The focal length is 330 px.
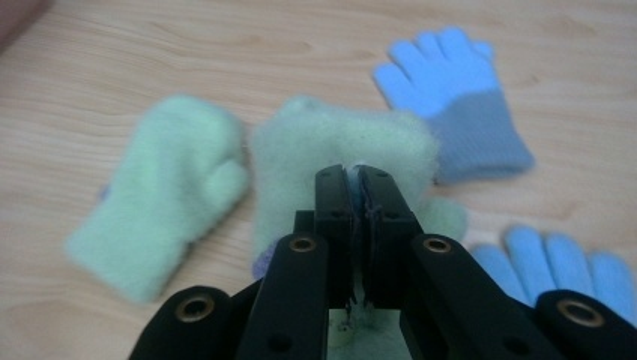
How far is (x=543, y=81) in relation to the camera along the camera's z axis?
0.751 feet

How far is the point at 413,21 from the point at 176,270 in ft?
0.828

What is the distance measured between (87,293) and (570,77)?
332 millimetres

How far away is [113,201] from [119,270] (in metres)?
0.039

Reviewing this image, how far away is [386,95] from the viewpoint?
22.2 cm

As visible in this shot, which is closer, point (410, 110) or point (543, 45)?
point (410, 110)

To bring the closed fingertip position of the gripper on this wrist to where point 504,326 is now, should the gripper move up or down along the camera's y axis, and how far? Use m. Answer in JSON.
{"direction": "down", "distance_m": 0.016}

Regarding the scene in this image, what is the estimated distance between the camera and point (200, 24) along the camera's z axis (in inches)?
10.72

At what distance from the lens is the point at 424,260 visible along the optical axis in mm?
67

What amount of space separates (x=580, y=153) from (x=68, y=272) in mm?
304

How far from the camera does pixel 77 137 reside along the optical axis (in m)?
0.218

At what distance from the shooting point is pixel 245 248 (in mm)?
177

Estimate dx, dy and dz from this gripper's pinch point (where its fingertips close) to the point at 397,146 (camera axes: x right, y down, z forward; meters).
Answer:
(0.022, -0.020, 0.016)

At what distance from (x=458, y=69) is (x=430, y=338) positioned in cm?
20.4

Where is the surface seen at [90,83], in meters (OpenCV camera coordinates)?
(-0.170, -0.072, 0.243)

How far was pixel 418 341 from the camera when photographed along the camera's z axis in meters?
0.066

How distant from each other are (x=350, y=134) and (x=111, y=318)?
149 millimetres

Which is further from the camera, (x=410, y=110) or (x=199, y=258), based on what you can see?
(x=410, y=110)

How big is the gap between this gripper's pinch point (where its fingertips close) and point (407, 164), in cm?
3.5

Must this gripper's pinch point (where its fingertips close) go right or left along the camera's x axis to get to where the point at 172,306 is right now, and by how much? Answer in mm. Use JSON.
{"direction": "left", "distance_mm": 34}

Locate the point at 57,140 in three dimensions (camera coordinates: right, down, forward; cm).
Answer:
(-17.4, -2.6, 21.7)

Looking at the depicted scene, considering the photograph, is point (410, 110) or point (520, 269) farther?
point (410, 110)

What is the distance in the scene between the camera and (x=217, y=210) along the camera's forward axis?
17.3 centimetres

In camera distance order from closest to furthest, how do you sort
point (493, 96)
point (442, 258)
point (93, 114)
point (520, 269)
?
point (442, 258) → point (520, 269) → point (493, 96) → point (93, 114)

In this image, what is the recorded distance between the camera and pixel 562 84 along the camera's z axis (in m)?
0.227

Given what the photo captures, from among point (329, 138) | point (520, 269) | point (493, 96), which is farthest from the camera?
point (493, 96)

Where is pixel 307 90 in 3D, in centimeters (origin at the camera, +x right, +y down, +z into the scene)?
(-0.8, -6.3, 23.2)
